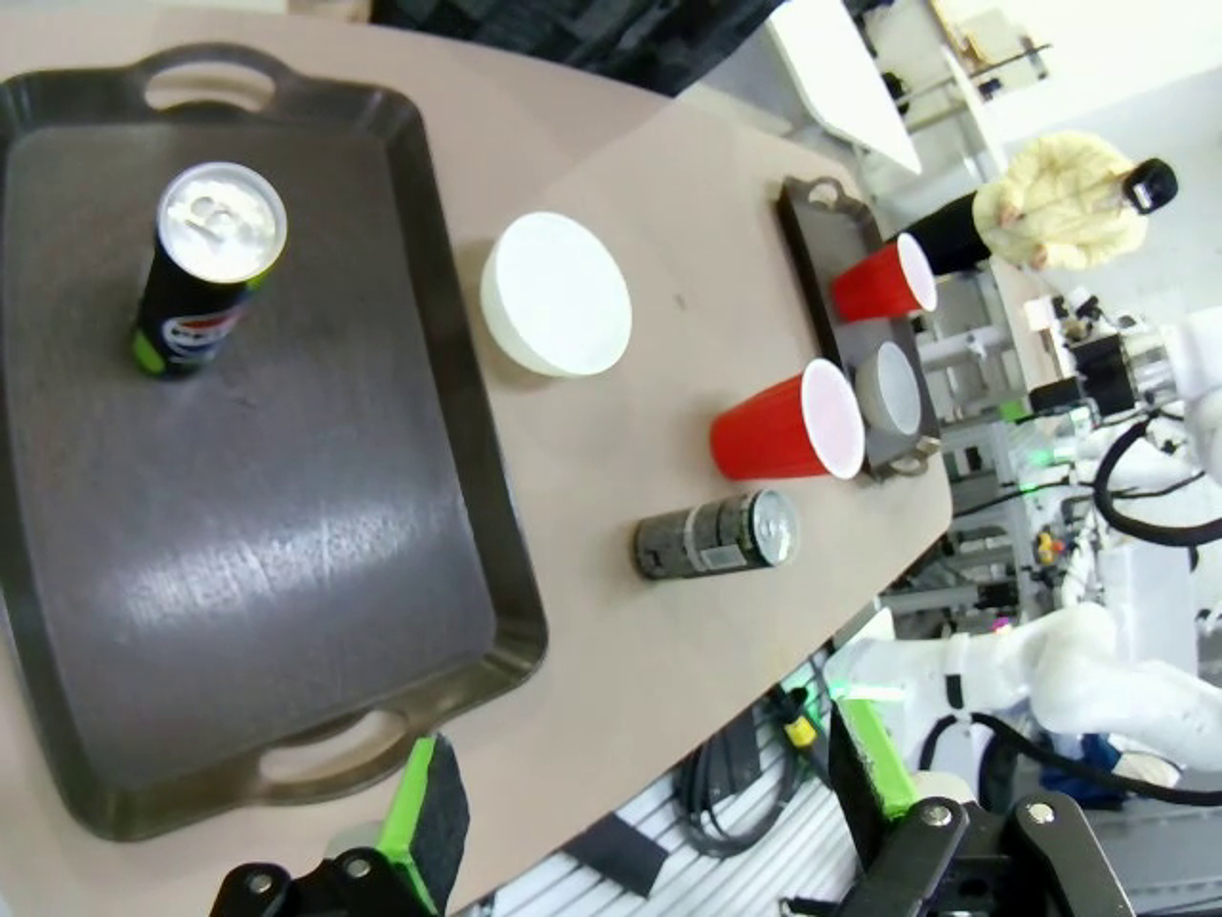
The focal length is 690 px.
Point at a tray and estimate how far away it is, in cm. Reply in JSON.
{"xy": [260, 553], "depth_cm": 31.6}
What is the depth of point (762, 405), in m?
0.555
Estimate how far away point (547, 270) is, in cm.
43.1
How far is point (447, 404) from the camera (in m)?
0.408
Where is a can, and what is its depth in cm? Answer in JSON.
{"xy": [222, 224], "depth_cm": 21.7}
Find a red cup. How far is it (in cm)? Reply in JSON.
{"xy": [799, 428], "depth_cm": 51.9}
